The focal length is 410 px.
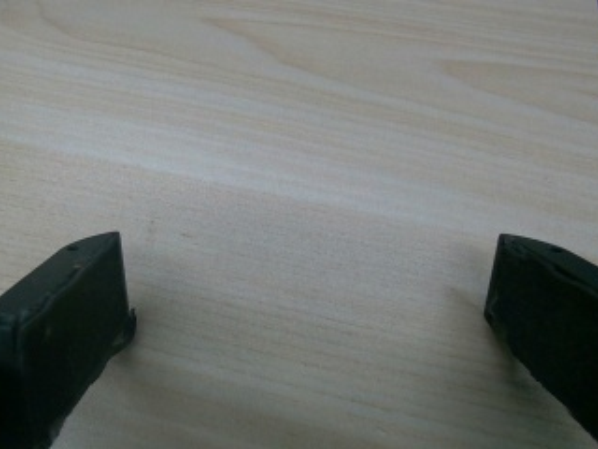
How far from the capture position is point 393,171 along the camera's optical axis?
12.5cm

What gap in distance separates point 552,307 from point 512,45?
113 millimetres

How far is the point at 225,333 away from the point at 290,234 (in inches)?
1.26

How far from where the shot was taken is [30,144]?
121 millimetres

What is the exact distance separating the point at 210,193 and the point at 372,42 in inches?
3.24

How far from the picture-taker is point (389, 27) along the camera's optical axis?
0.15m

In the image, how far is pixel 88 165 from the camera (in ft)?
0.39

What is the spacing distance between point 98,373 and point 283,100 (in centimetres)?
9.8

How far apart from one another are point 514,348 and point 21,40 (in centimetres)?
18.1

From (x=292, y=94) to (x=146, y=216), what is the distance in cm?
6.3

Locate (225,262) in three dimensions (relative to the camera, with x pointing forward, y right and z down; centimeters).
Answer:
(10.8, -2.0, 1.0)

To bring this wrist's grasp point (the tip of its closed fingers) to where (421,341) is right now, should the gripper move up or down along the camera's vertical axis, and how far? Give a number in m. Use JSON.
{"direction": "down", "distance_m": 0.023}

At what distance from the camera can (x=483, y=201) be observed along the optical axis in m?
0.12

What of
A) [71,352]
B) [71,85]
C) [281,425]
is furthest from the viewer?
[71,85]

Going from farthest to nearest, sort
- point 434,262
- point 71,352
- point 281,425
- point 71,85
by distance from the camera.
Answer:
point 71,85, point 434,262, point 281,425, point 71,352

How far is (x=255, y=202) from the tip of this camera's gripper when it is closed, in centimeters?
1.9

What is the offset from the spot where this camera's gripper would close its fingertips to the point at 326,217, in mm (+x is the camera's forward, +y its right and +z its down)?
(3, 7, -8)

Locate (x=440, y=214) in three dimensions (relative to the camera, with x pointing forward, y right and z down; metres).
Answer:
(0.119, 0.040, -0.003)

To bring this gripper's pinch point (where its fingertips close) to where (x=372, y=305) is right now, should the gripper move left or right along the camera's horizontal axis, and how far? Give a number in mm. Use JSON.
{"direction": "right", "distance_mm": 18}

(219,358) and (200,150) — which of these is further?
(200,150)

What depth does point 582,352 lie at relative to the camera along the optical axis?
0.07m

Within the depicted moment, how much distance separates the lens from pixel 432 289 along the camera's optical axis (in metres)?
0.11

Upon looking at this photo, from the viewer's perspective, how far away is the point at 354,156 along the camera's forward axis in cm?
12.6

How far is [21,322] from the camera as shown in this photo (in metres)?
0.05

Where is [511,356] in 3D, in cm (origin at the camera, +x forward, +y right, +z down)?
(10.2, 5.1, 3.2)

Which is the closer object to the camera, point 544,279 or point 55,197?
point 544,279

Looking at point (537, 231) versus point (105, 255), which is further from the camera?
point (537, 231)
